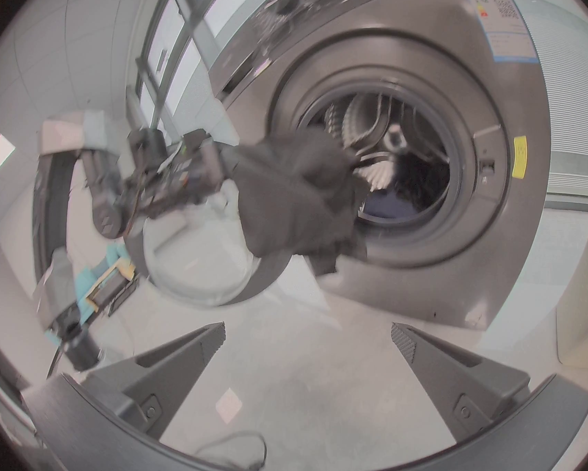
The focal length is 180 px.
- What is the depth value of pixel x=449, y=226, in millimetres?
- About 237 mm.
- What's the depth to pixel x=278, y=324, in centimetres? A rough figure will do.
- About 68 cm.
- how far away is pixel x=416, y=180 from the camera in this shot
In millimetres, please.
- About 377 mm.
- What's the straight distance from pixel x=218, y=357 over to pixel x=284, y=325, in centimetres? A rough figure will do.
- About 33 cm.
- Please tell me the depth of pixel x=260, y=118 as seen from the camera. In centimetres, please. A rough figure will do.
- About 34 cm.
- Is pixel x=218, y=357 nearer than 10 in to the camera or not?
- No.
